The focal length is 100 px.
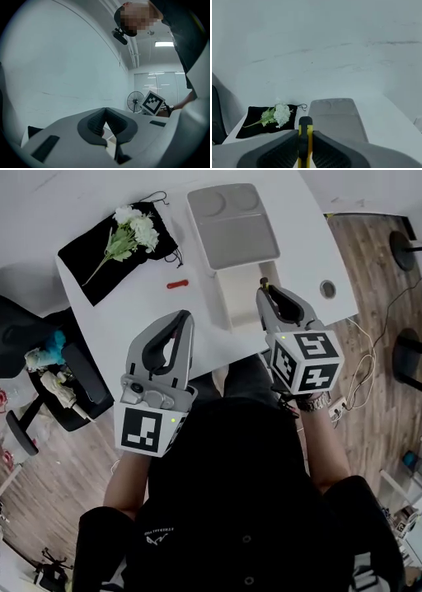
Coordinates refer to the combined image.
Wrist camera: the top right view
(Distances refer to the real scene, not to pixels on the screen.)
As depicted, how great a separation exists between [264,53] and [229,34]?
25.6 cm

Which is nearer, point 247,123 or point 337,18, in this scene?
point 337,18

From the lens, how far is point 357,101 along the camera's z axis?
1.870 ft

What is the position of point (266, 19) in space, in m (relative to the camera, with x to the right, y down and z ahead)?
(-0.239, -0.314, 0.398)

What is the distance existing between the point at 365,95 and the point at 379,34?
1.132 feet

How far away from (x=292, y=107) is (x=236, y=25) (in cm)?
56.0

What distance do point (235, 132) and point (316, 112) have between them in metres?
0.459

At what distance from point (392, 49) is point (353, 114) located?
0.423 m

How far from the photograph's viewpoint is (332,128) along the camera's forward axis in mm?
314

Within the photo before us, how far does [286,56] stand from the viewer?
475mm

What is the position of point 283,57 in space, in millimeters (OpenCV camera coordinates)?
(-170, -135, 475)

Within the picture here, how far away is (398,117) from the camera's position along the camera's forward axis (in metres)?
0.388

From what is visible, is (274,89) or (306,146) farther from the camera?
(274,89)

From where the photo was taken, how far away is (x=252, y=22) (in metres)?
0.396

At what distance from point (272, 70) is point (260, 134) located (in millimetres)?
334

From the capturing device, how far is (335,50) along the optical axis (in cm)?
47.0

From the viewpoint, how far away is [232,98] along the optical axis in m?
0.571

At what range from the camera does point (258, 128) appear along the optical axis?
1.401 ft

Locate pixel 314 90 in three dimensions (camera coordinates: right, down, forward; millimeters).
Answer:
(-13, 35, 549)

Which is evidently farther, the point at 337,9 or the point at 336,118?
the point at 337,9

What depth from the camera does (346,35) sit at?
1.447 ft

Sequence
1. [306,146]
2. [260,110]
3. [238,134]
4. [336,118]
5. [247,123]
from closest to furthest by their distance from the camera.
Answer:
1. [306,146]
2. [336,118]
3. [238,134]
4. [247,123]
5. [260,110]

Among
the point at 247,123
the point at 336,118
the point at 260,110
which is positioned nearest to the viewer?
the point at 336,118
